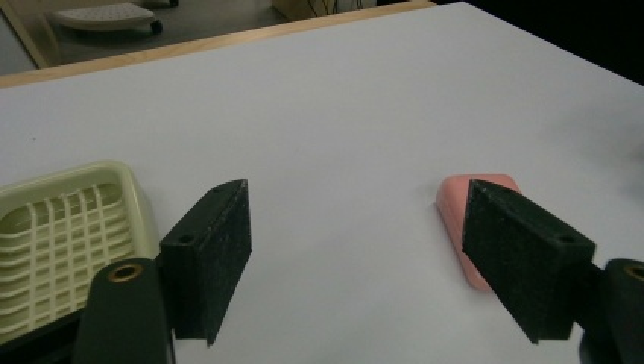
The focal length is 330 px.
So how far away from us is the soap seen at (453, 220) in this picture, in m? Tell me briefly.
Roughly 0.216 meters from the viewpoint.

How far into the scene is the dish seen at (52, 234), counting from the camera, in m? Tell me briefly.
0.191 meters, roughly.

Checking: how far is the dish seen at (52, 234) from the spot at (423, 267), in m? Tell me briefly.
Looks like 0.224 meters.

